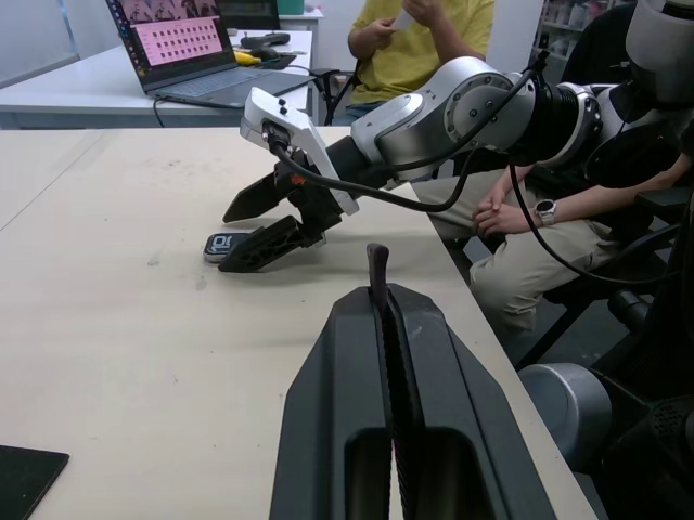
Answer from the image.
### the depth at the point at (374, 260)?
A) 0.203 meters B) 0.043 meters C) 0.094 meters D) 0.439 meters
C)

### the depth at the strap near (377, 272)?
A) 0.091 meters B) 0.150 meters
A)

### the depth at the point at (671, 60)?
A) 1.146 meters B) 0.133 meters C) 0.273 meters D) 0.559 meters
C)

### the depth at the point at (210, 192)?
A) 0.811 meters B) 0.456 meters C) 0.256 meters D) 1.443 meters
B)

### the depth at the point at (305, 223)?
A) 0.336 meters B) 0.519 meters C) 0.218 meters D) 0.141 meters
A)

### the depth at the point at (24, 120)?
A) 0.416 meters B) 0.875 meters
B)

